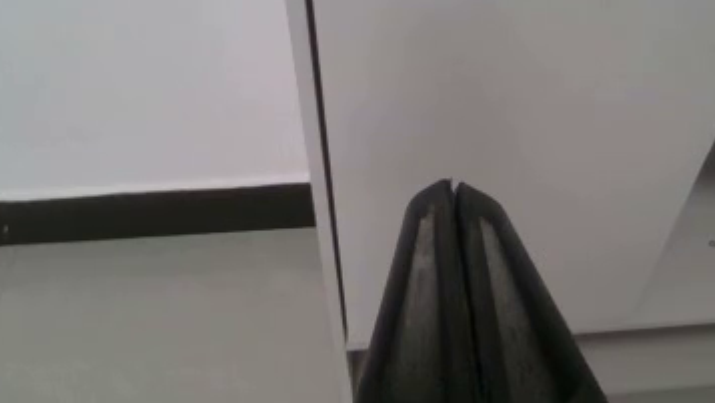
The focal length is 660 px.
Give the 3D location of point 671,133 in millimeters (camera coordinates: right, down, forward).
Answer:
(165, -36, 335)

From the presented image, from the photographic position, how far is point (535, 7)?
28.2 centimetres

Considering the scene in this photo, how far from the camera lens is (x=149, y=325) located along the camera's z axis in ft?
2.06

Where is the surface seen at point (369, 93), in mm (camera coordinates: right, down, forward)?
(5, -50, 308)

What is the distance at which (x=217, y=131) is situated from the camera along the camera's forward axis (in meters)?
0.61

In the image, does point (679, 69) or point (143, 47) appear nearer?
point (679, 69)

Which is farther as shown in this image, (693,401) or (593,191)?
(693,401)

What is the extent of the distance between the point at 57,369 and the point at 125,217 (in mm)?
158

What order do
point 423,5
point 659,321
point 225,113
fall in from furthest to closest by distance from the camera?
point 225,113, point 659,321, point 423,5

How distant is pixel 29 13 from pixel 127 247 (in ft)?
0.81

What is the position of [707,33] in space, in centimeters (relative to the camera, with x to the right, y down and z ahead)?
(16.1, -7.8, 29.4)

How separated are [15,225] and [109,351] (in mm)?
170

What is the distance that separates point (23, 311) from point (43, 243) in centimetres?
7.8

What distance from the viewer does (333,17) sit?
279 millimetres

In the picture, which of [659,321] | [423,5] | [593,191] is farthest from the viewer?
[659,321]

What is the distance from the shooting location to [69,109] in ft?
1.94

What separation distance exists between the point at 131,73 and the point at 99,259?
0.693 ft

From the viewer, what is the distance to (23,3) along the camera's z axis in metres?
0.53

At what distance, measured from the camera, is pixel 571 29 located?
0.29 m

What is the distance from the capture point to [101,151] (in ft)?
2.05

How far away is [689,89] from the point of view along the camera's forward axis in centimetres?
31.6

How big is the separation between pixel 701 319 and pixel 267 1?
41.9 centimetres
